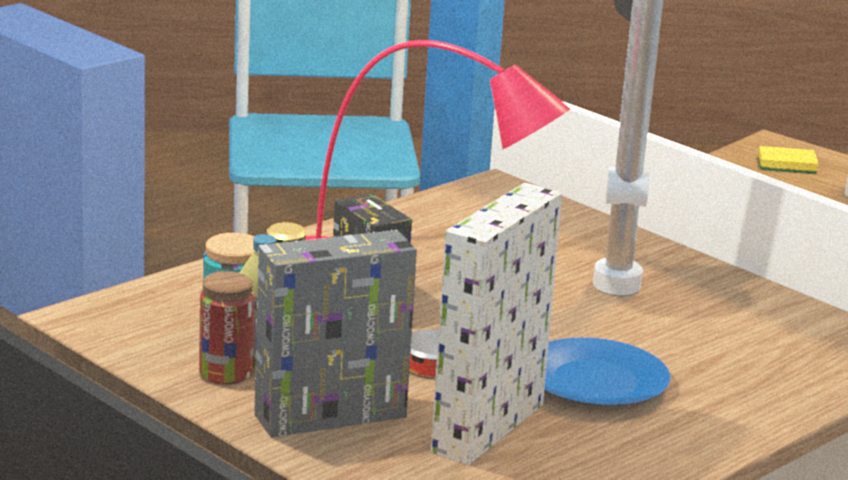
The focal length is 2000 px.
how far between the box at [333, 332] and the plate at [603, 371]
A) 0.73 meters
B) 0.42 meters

B)

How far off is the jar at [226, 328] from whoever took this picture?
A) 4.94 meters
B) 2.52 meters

B)

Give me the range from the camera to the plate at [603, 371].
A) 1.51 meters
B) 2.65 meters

B)

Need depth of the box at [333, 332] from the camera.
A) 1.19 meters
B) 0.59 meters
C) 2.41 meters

C)

